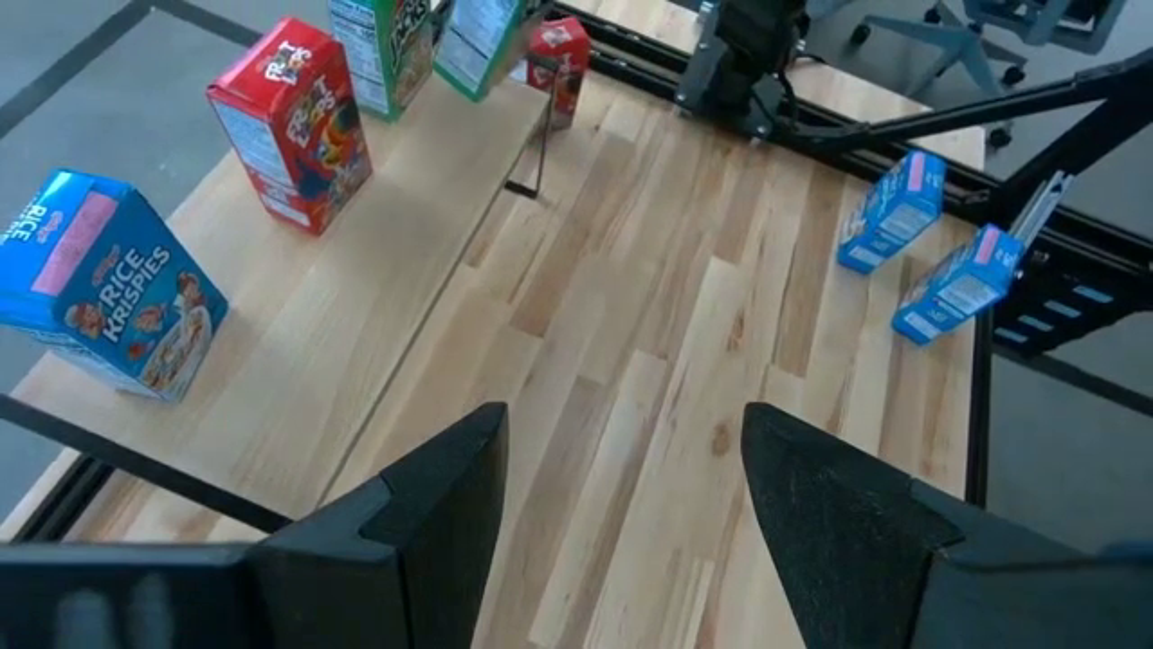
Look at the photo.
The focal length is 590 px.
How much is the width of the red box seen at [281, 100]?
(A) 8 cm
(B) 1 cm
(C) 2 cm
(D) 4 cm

(A) 8 cm

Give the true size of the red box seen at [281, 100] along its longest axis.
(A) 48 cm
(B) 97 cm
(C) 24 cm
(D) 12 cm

(D) 12 cm

